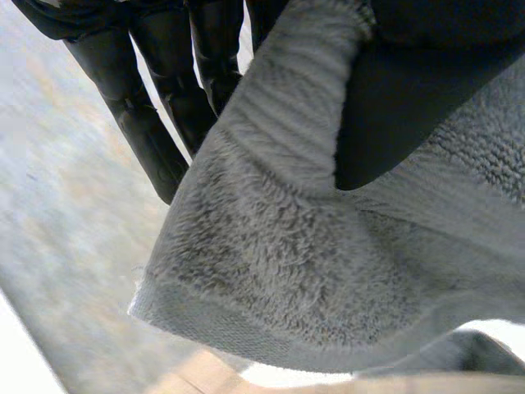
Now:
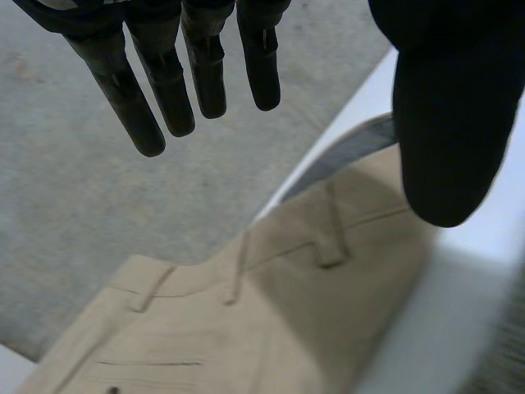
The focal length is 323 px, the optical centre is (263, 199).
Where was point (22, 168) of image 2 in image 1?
[128, 227]
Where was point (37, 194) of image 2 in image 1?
[131, 250]
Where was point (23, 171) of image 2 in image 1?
[128, 229]
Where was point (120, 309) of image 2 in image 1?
out of view
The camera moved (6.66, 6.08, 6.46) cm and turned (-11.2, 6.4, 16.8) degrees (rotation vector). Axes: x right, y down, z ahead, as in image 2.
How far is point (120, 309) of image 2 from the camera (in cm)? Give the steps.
Match in image 1: out of view, so can't triangulate
Estimated depth ≈ 28.6 cm
